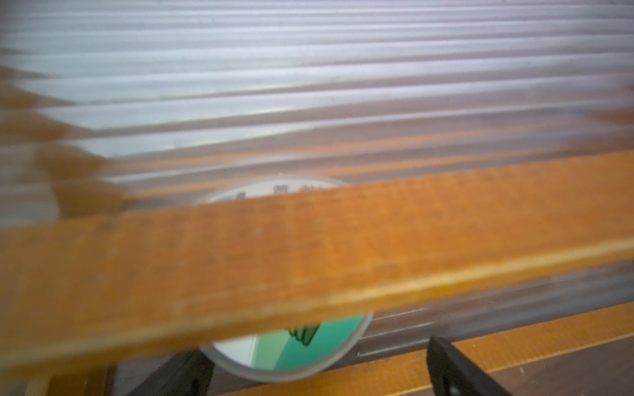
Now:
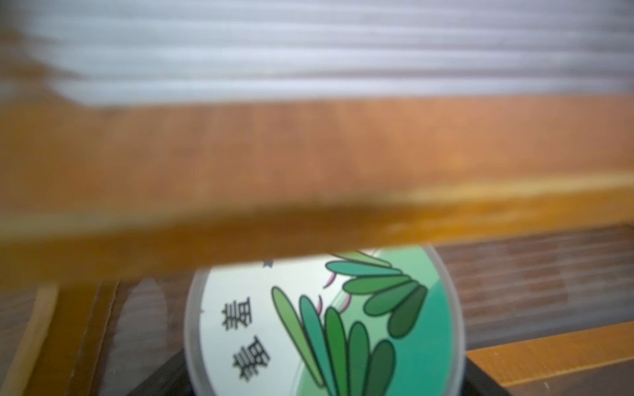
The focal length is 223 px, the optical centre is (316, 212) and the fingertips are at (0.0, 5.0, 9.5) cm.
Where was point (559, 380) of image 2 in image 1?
[532, 366]
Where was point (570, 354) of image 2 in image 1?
[542, 343]
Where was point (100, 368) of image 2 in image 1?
[111, 375]
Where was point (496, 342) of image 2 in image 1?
[476, 333]
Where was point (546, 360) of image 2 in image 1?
[520, 349]
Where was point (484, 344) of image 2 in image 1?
[465, 336]
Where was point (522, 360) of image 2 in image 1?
[497, 350]
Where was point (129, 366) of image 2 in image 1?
[138, 372]
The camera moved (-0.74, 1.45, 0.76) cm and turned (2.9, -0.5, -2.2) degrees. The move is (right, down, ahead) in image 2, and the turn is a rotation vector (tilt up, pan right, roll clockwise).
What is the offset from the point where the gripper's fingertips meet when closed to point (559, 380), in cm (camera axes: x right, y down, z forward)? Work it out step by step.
Same point in image 1: (532, 366)
Lens distortion: small
Corrected for the turn = (532, 366) rotated by (-2.9, 0.5, 2.2) degrees = (538, 394)
Shift in x = 538 − 559 = -21 px
Pixels from centre = 538 − 316 = 222 px
Depth = (focal length × move right − pixels from centre × move ahead) ÷ shift = (223 × (-0.74) − 222 × 0.76) ÷ (-21) = (-165.02 − 168.72) ÷ (-21) = -333.74 ÷ (-21) = 15.9 cm
Right of the camera ≈ 17.4 cm
Down from the camera ≈ 11.2 cm
Offset = (right, down, depth) − fingertips = (17.4, 11.2, 15.9) − (0.0, 5.0, 9.5) = (17.4, 6.2, 6.4) cm
Between the fingers? no
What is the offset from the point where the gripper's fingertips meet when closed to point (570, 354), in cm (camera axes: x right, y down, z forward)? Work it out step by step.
Same point in image 1: (542, 343)
Lens distortion: small
Corrected for the turn = (542, 343) rotated by (-2.9, 0.5, 2.2) degrees = (548, 369)
Shift in x = 548 − 570 = -22 px
Pixels from centre = 548 − 316 = 232 px
Depth = (focal length × move right − pixels from centre × move ahead) ÷ shift = (223 × (-0.74) − 232 × 0.76) ÷ (-22) = (-165.02 − 176.32) ÷ (-22) = -341.34 ÷ (-22) = 15.5 cm
Right of the camera ≈ 17.8 cm
Down from the camera ≈ 9.2 cm
Offset = (right, down, depth) − fingertips = (17.8, 9.2, 15.5) − (0.0, 5.0, 9.5) = (17.8, 4.2, 6.0) cm
Between the fingers? no
